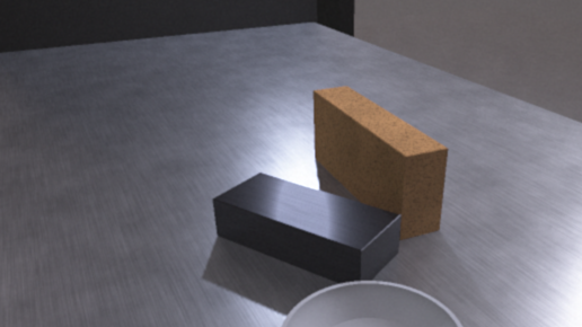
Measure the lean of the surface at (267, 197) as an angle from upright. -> 90°.
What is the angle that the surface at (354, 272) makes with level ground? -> 90°.
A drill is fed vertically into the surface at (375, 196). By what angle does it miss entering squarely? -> 90°.
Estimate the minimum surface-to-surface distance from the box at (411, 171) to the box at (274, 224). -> 2.1 cm.
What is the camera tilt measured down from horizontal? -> 24°.
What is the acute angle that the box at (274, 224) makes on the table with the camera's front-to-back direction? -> 52°.
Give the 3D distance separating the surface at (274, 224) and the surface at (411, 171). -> 13.7 cm.
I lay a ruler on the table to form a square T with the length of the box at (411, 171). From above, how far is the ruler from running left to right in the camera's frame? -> 19°.
